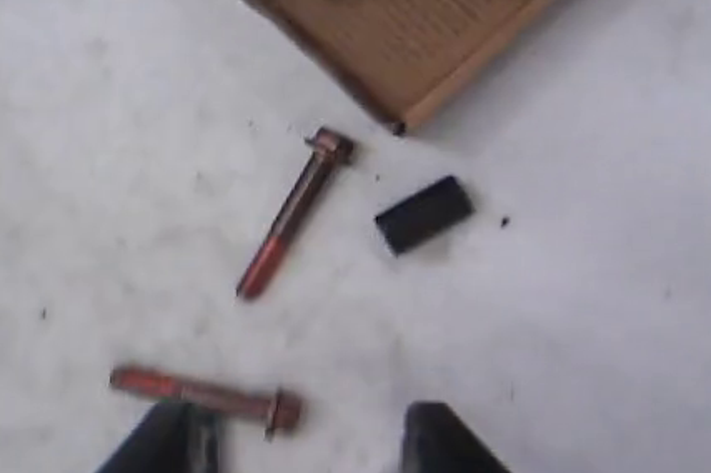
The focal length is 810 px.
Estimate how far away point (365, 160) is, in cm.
31.1
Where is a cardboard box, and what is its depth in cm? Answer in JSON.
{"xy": [480, 10], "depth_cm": 30.5}
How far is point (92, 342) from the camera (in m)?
0.322
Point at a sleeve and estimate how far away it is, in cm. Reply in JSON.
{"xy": [422, 215], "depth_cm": 29.4}
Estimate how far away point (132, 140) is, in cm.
32.0
